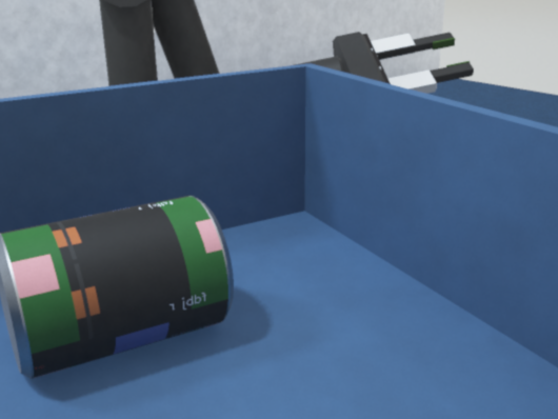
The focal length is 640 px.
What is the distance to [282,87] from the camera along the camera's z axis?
1.563 ft

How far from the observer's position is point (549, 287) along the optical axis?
1.059 ft

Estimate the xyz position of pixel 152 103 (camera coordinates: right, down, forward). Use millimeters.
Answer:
(-86, -71, 430)

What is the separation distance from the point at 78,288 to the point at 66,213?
0.144m

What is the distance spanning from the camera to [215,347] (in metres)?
0.345

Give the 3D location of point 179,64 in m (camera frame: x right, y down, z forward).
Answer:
(-0.096, -0.140, 0.618)

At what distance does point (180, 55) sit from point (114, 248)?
347 millimetres

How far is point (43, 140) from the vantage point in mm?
402

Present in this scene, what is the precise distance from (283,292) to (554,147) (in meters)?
0.178

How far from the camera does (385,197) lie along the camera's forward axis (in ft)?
1.396

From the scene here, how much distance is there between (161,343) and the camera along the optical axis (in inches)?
13.72

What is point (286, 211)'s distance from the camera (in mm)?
516

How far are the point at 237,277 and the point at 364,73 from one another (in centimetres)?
30.5

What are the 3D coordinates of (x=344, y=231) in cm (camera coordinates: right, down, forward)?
(4.9, 1.6, 47.7)

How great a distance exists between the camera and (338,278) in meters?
0.417

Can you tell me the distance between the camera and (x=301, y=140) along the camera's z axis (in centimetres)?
50.0

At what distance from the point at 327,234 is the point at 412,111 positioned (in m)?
0.130
